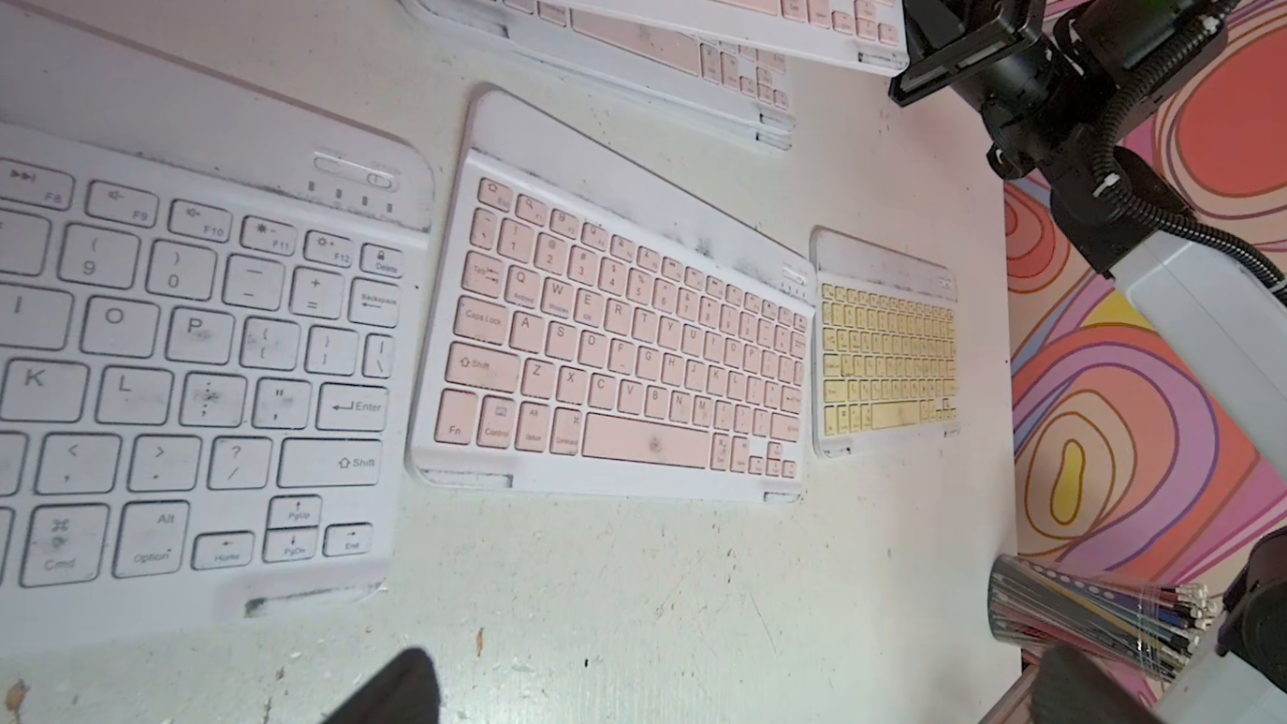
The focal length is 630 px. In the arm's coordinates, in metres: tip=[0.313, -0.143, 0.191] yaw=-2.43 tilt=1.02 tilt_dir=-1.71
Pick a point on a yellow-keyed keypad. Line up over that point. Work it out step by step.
Yellow-keyed keypad: at (884, 336)
Going straight down, the gripper lands at: (324, 541)
Offset right in the picture ≈ 0.382 m
Offset up in the picture ≈ 0.093 m
Picture right, in the arm's axes = (cos(yaw), sin(yaw)) = (cos(-2.43), sin(-2.43)) = (-0.757, -0.653)
Picture up, in the arm's axes = (-sin(yaw), cos(yaw)) = (0.653, -0.757)
Move = offset right × picture right + offset up × picture up = 0.382 × (-0.757, -0.653) + 0.093 × (0.653, -0.757) = (-0.228, -0.320) m
New position = tip + move = (0.313, -0.143) + (-0.228, -0.320) = (0.085, -0.463) m
Distance to move = √((-0.228)² + (-0.320)²) = 0.393 m
Lined up to begin with (within 0.02 m)? 0.393 ≥ 0.02, so no
